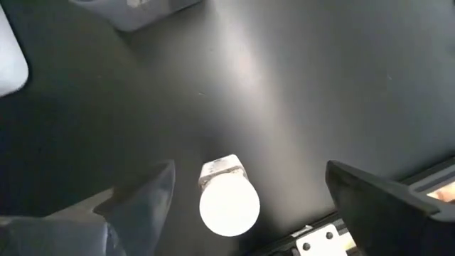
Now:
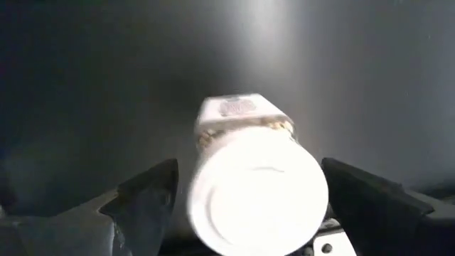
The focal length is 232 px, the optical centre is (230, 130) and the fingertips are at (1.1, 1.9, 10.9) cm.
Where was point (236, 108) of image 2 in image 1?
[217, 166]
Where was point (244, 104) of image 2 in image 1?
[222, 162]
